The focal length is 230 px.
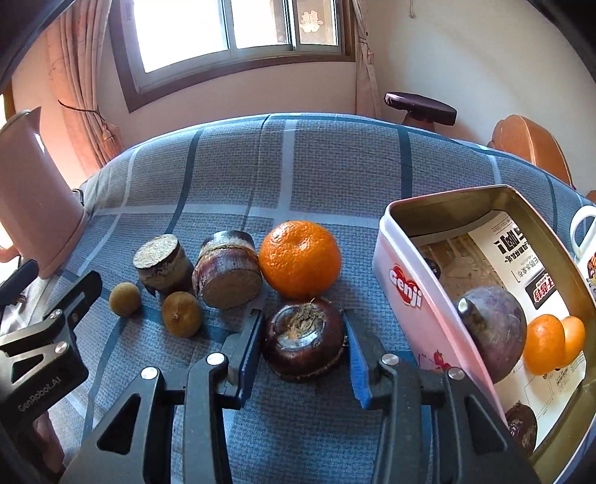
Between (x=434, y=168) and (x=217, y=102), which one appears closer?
(x=434, y=168)

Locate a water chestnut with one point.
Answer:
(304,341)

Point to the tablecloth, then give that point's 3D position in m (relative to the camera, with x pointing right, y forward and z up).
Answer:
(317,164), at (0.014, 0.186, 0.079)

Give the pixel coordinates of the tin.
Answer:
(421, 298)

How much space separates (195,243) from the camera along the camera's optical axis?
178 mm

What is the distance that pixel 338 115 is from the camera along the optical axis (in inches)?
7.57

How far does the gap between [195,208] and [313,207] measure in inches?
4.27

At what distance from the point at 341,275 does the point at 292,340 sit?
0.064 m

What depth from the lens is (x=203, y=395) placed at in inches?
2.26

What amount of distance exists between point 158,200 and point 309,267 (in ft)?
0.628

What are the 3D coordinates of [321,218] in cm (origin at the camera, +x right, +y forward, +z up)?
(1.7, 18.0, 3.0)

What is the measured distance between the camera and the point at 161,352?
0.117 meters

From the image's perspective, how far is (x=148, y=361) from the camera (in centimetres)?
11.2

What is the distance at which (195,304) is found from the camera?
4.91 inches

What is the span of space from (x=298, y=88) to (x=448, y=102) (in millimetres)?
1413

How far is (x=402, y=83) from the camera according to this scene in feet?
5.105

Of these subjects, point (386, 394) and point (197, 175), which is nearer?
point (386, 394)

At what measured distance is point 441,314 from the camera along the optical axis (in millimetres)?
83

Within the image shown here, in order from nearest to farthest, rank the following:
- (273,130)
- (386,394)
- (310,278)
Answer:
(386,394), (310,278), (273,130)

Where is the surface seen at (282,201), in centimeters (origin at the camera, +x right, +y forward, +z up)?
(-1.5, 18.8, 4.6)
